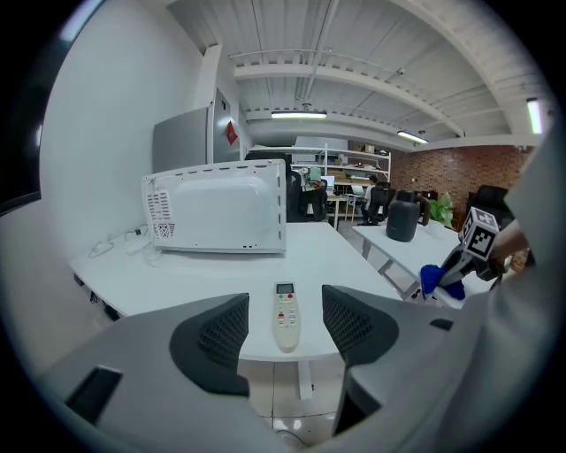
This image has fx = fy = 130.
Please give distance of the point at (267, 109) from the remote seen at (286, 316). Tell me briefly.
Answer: Roughly 3.94 m.
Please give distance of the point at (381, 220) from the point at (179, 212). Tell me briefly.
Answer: Roughly 3.18 m.
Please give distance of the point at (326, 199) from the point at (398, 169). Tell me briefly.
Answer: Roughly 3.57 m.
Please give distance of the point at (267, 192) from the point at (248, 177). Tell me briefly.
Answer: Roughly 0.06 m.
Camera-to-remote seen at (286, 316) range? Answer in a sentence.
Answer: I'd estimate 0.19 m.
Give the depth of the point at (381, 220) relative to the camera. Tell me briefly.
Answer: Roughly 2.47 m from the viewpoint.
